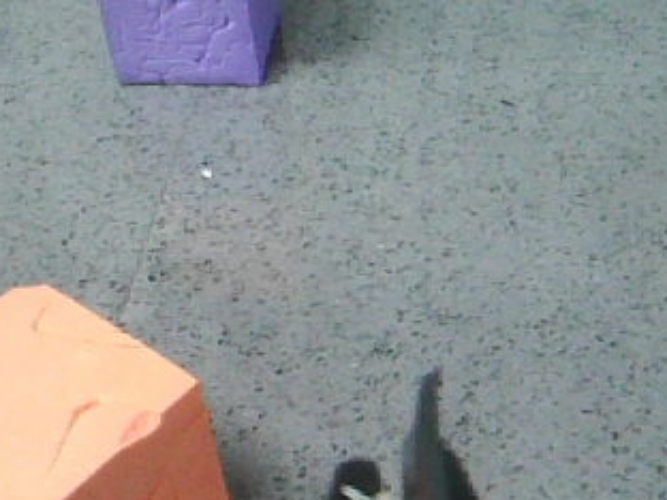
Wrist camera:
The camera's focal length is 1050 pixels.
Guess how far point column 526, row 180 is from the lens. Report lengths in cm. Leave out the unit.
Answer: 37
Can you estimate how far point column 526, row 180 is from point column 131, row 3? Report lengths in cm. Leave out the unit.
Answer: 17
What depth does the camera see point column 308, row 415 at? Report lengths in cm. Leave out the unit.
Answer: 30
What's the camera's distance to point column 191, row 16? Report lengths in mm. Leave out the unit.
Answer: 407
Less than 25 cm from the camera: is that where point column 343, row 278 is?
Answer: No
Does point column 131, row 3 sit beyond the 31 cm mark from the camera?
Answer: Yes
